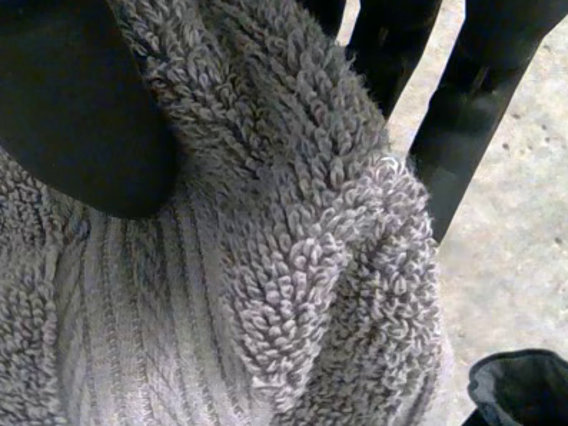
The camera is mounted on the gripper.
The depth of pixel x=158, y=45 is 3.2 inches.
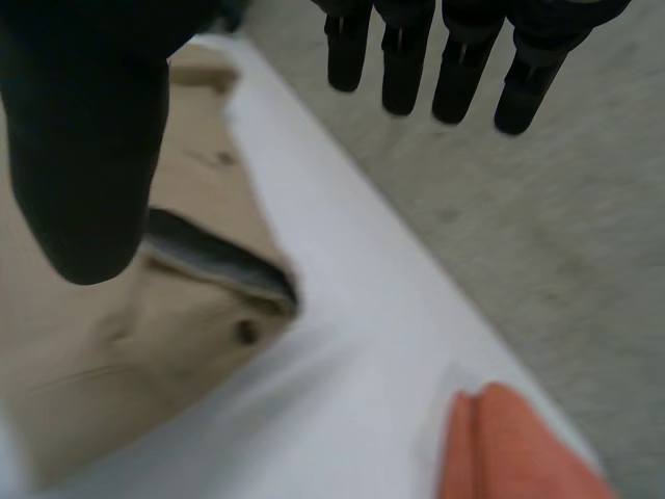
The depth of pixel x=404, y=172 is 28.8 inches.
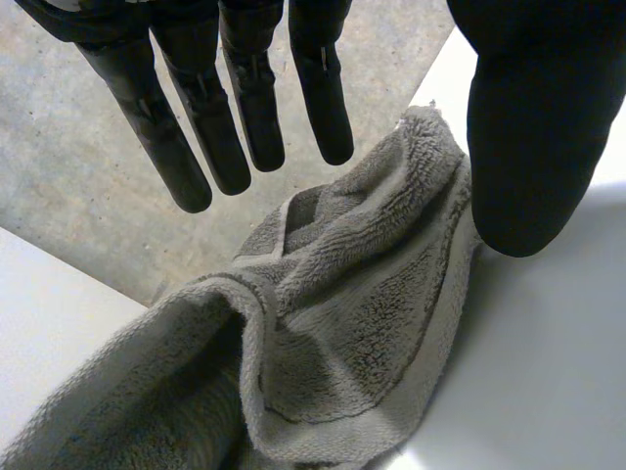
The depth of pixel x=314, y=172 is 17.9 inches.
